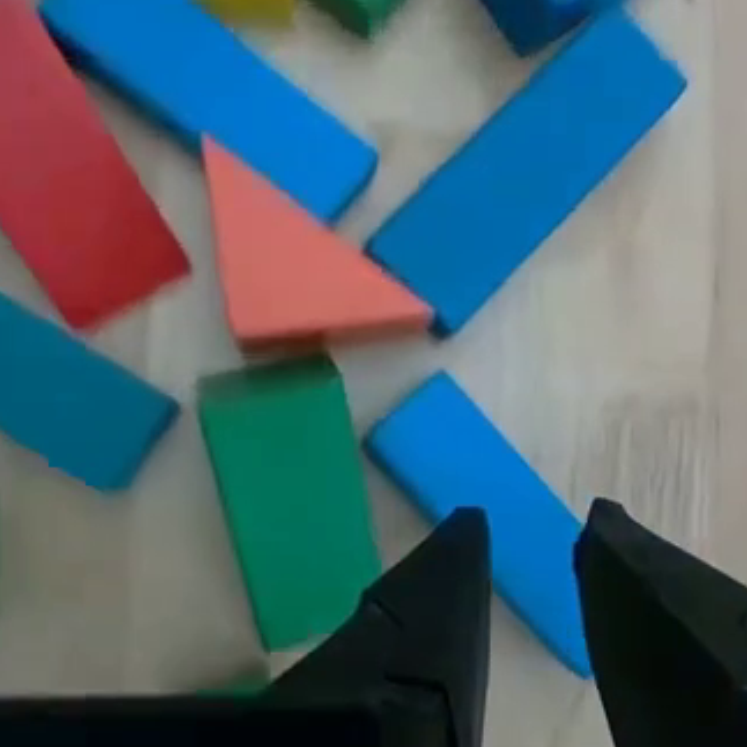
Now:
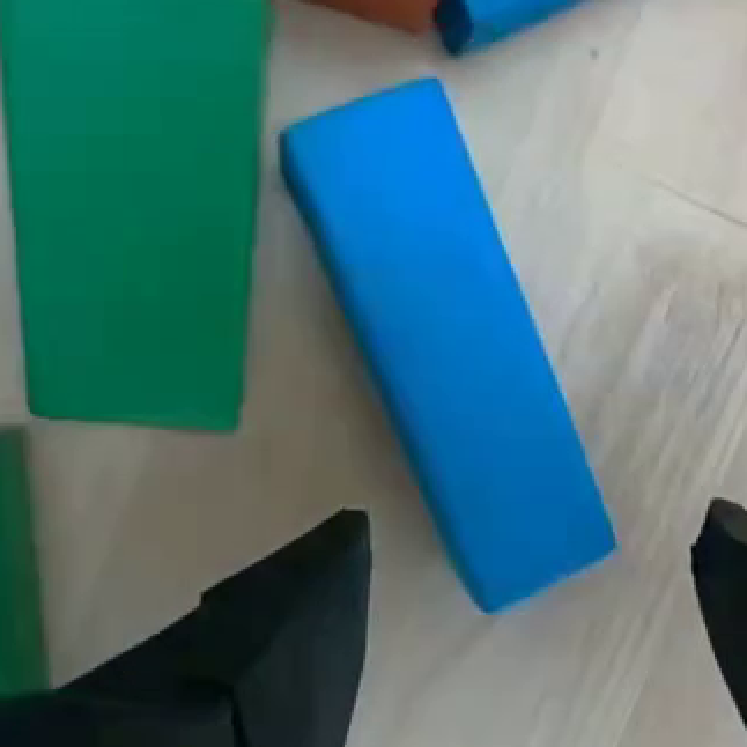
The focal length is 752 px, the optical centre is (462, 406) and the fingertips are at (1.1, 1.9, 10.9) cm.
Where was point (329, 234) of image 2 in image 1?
[413, 484]
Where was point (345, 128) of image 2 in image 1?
[405, 420]
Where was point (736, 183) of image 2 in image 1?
[644, 345]
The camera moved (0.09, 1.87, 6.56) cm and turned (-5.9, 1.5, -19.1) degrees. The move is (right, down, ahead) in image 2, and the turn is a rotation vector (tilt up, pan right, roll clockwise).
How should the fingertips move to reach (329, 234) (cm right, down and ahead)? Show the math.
Match in image 1: (413, 484)
Lens distortion: small
Corrected for the turn = (413, 484) rotated by (5.9, -1.5, 19.1) degrees = (384, 384)
Parallax in y = 384 - 234 = 150 px
Pixels from centre = 384 - 406 = -22 px
Depth = (focal length × move down - pixels from centre × move ahead) / parallax = (752 × 1.87 - (-22) × 6.56) / 150 = (1406.24 - (-144.32)) / 150 = 1550.56 / 150 = 10.3 cm
Right of the camera = (x - centre x) × depth / focal length = (329 - 462) × 10.3 / 752 = -1.8 cm
Down from the camera = (y - centre y) × depth / focal length = (234 - 406) × 10.3 / 752 = -2.4 cm
From the fingertips = (right, down, depth) - fingertips = (-1.8, -2.4, 10.3) - (1.1, 1.9, 10.9) = (-2.9, -4.3, -0.6) cm
Would closing now pinch that exact spot? no
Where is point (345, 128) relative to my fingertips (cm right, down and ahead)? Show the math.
Match in image 1: (405, 420)
Lens distortion: small
Corrected for the turn = (405, 420) rotated by (5.9, -1.5, 19.1) degrees = (397, 321)
Parallax in y = 321 - 128 = 193 px
Pixels from centre = 321 - 406 = -85 px
Depth = (focal length × move down - pixels from centre × move ahead) / parallax = (752 × 1.87 - (-85) × 6.56) / 193 = (1406.24 - (-557.6)) / 193 = 1963.84 / 193 = 10.2 cm
Right of the camera = (x - centre x) × depth / focal length = (345 - 462) × 10.2 / 752 = -1.6 cm
Down from the camera = (y - centre y) × depth / focal length = (128 - 406) × 10.2 / 752 = -3.8 cm
From the fingertips = (right, down, depth) - fingertips = (-1.6, -3.8, 10.2) - (1.1, 1.9, 10.9) = (-2.7, -5.7, -0.7) cm
Would closing now pinch that exact spot? no
